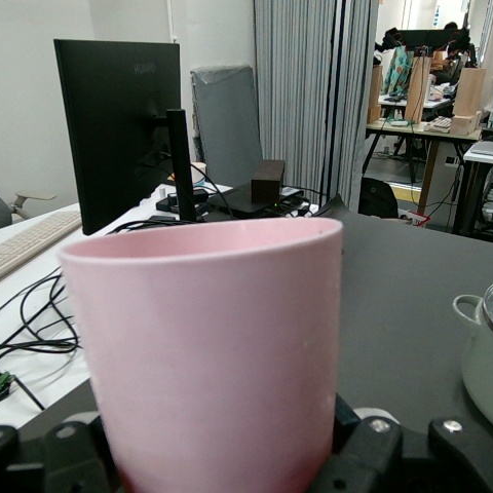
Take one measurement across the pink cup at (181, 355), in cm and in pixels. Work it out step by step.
Physical size ~ 7.1 cm
Edges: (85, 355), (336, 355)
Size in pixels = 336 - 85 = 251 px
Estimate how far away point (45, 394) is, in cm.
58.0
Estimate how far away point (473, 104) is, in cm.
220.1
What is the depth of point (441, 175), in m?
2.652
